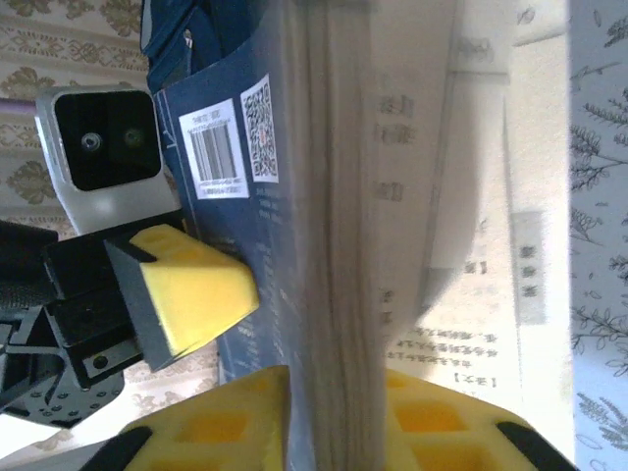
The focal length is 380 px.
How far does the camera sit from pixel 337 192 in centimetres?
6.6

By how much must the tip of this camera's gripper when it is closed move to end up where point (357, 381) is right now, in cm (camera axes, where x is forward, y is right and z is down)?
(-2.6, 0.6, -1.0)

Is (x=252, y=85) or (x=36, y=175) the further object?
(x=36, y=175)

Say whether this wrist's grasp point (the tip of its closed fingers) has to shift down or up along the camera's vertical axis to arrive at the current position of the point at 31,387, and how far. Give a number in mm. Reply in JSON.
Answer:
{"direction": "down", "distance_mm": 59}

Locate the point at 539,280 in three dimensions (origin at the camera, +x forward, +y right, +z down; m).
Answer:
(0.206, 0.121, 0.024)

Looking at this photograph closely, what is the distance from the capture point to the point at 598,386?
0.622ft

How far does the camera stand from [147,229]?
0.163 meters

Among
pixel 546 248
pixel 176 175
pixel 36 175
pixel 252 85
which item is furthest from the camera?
pixel 36 175

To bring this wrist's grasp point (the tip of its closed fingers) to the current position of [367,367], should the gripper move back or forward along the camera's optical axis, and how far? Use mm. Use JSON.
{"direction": "back", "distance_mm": 26}

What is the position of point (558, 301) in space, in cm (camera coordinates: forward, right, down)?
(20.2, 12.9, 3.5)

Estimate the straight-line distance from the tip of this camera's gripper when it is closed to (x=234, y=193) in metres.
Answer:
0.066

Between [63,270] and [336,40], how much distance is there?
0.151 metres

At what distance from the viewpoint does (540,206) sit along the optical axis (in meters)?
0.202

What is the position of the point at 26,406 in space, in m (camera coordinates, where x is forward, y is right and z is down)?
(0.241, -0.184, 0.109)

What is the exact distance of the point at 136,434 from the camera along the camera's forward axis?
0.061 m

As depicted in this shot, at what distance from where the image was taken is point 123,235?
157 millimetres

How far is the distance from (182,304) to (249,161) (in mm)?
55

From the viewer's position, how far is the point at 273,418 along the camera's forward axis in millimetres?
66

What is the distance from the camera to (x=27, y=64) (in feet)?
1.905

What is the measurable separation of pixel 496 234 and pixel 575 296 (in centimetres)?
5.0

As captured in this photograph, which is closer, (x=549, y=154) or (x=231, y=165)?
(x=231, y=165)

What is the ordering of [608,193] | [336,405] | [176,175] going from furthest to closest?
[608,193] → [176,175] → [336,405]

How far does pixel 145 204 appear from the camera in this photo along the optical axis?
18.1 cm

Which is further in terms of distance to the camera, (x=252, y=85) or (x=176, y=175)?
(x=176, y=175)

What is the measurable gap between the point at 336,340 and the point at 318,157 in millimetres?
32

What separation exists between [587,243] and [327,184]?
18.4cm

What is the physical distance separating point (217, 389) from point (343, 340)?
1.17 inches
